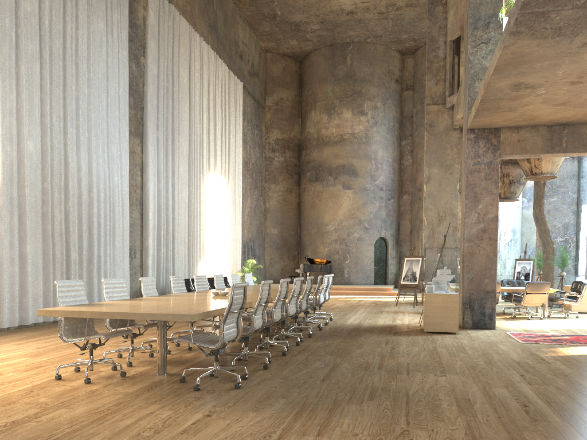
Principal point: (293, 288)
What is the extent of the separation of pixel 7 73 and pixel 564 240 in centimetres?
1486

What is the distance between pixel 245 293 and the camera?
5171mm

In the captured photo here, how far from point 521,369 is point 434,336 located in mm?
2795

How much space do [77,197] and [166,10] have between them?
22.9ft

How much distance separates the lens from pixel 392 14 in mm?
20688

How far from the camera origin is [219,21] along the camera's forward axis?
18472mm

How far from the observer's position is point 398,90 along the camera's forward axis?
24.4 metres

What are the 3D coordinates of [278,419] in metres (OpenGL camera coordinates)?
(-0.11, -1.02, -3.92)

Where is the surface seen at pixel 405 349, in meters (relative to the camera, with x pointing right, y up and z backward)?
(1.63, -0.89, -7.32)

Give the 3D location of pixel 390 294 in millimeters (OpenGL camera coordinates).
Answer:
(4027, -253, -20880)

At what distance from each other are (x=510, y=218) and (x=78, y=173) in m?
18.8

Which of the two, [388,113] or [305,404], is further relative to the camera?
[388,113]

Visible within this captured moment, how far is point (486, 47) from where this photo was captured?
954 cm

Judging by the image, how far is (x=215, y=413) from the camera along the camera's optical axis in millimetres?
4059

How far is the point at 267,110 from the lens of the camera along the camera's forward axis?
80.6ft

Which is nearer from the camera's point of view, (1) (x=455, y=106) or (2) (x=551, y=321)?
(2) (x=551, y=321)

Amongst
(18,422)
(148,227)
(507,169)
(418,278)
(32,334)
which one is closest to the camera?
(18,422)

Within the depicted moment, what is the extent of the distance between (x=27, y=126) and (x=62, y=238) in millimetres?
2170

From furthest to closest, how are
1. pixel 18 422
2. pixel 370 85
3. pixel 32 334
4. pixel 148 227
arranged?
pixel 370 85 → pixel 148 227 → pixel 32 334 → pixel 18 422

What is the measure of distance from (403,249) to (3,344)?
798 inches

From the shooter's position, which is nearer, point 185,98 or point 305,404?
point 305,404

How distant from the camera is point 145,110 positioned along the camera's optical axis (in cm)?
1331

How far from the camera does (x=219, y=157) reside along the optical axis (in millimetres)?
18312
